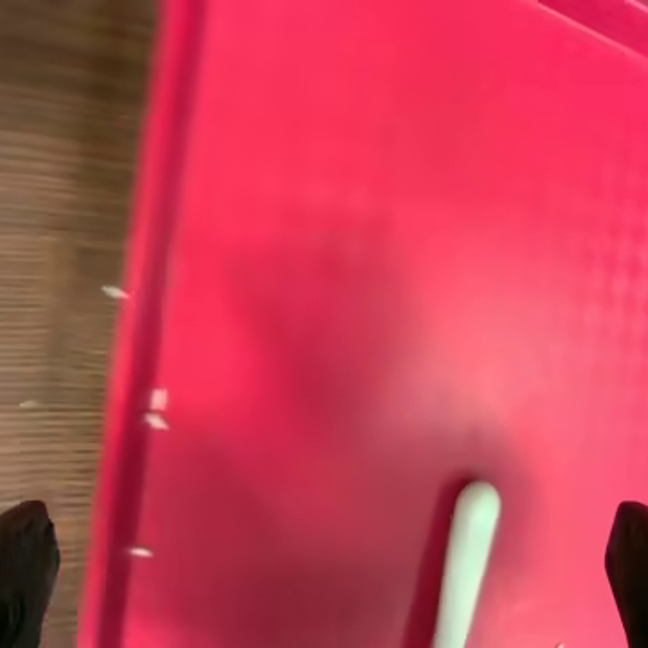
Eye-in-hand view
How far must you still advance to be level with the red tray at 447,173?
0.169 m
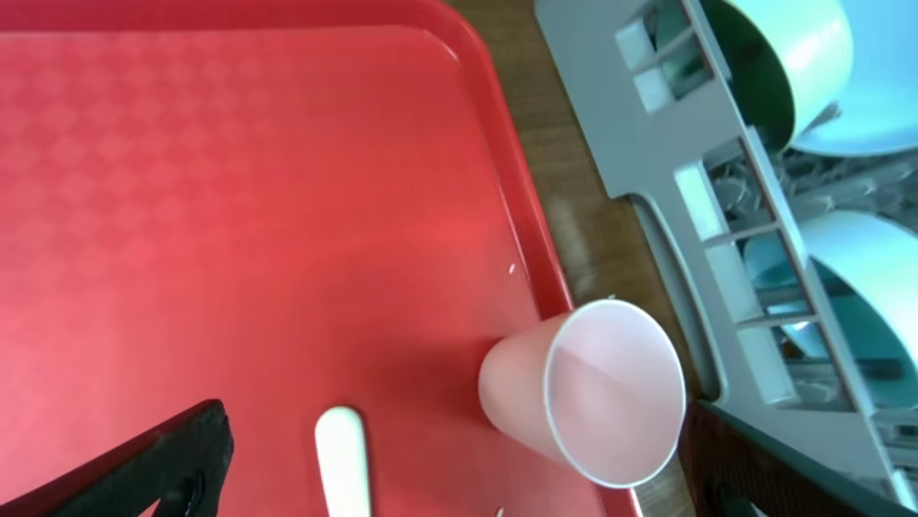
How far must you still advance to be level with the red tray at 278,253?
0.143 m
